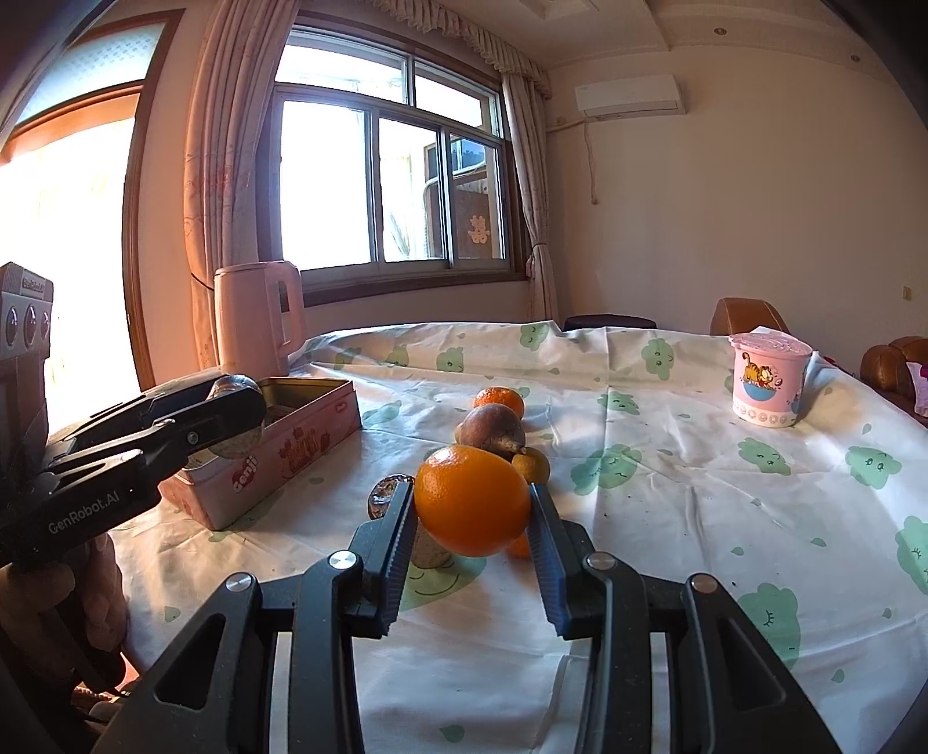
Input: The pink cup @ (x=771, y=362) is how far from the large brown fruit @ (x=491, y=428)?
Output: 28.4 cm.
Input: Could you tell me the width of the orange @ (x=471, y=498)?
Output: 3.2 cm.
Input: Which one is closer to the lens, the orange @ (x=471, y=498) or the large brown fruit @ (x=491, y=428), in this image?
Output: The orange.
Input: depth of the pink cup @ (x=771, y=362)
Output: 25.0 cm.
